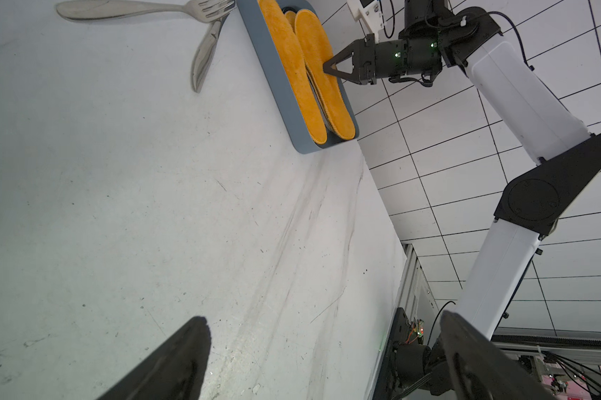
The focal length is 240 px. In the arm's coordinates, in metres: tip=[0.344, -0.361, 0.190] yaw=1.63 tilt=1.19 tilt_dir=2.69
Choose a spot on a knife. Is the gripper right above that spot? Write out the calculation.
Knife: at (207, 48)
Spot straight below the gripper: (155, 323)
Gap right in the image ~ -0.026 m (as if seen from straight overhead; perspective puts the point's pixel right of the landing spot)
Gap up in the image ~ 0.285 m
Image right, in the arm's axes = (cos(yaw), sin(yaw)) = (cos(1.63), sin(1.63)) = (-0.059, 0.998)
Image up, in the arm's axes = (-sin(yaw), cos(yaw)) = (-0.998, -0.059)
Move = gap right * image right + gap up * image up = -0.026 * (-0.059, 0.998) + 0.285 * (-0.998, -0.059) = (-0.283, -0.043) m
New position = tip + move = (0.344, -0.361) + (-0.283, -0.043) = (0.061, -0.404) m
Distance to move = sqrt((-0.283)**2 + (-0.043)**2) = 0.286 m
Lined up (within 0.02 m)? 0.286 >= 0.02, so no
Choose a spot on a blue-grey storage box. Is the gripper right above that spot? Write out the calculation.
Blue-grey storage box: at (277, 80)
Spot straight below the gripper: (155, 323)
Gap right in the image ~ 0.071 m
Gap up in the image ~ 0.307 m
Image right, in the arm's axes = (cos(yaw), sin(yaw)) = (cos(1.63), sin(1.63)) = (-0.059, 0.998)
Image up, in the arm's axes = (-sin(yaw), cos(yaw)) = (-0.998, -0.059)
Move = gap right * image right + gap up * image up = 0.071 * (-0.059, 0.998) + 0.307 * (-0.998, -0.059) = (-0.311, 0.053) m
New position = tip + move = (0.344, -0.361) + (-0.311, 0.053) = (0.033, -0.308) m
Distance to move = sqrt((-0.311)**2 + 0.053**2) = 0.315 m
Lined up (within 0.02 m)? 0.315 >= 0.02, so no
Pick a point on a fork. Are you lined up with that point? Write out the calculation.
Fork: at (207, 8)
Spot straight below the gripper: (155, 323)
Gap right in the image ~ -0.041 m (as if seen from straight overhead; perspective puts the point's pixel right of the landing spot)
Gap up in the image ~ 0.341 m
Image right, in the arm's axes = (cos(yaw), sin(yaw)) = (cos(1.63), sin(1.63)) = (-0.059, 0.998)
Image up, in the arm's axes = (-sin(yaw), cos(yaw)) = (-0.998, -0.059)
Move = gap right * image right + gap up * image up = -0.041 * (-0.059, 0.998) + 0.341 * (-0.998, -0.059) = (-0.338, -0.061) m
New position = tip + move = (0.344, -0.361) + (-0.338, -0.061) = (0.006, -0.422) m
Distance to move = sqrt((-0.338)**2 + (-0.061)**2) = 0.343 m
Lined up (within 0.02 m)? 0.343 >= 0.02, so no
